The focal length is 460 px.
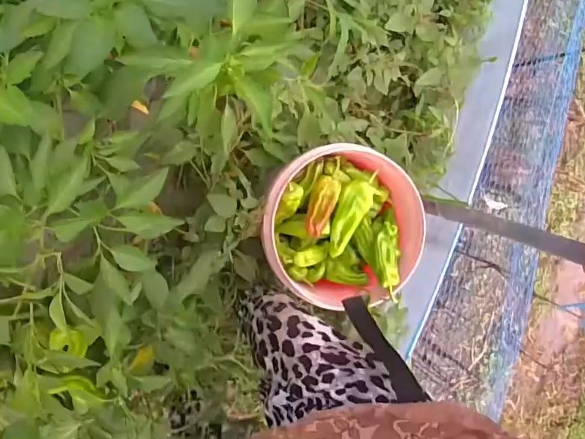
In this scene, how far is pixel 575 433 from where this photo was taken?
230.7cm

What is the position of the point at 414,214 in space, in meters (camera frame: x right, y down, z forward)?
(0.248, -0.012, 0.915)

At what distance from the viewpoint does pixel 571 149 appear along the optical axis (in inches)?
67.99

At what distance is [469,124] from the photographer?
3.549ft

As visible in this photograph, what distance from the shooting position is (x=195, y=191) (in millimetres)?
1067

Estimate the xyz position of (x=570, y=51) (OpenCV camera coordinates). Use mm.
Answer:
(1187, -743, 1619)

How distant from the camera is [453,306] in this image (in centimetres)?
163.6

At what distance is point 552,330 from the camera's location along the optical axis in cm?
214.4

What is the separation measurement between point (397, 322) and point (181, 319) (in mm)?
571

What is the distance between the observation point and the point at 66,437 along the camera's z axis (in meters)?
0.555

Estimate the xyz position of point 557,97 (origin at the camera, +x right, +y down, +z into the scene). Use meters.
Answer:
(1.083, -0.524, 1.621)

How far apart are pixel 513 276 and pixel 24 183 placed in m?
1.762

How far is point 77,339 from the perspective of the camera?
506 mm

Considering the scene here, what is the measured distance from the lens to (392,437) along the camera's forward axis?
0.264 m
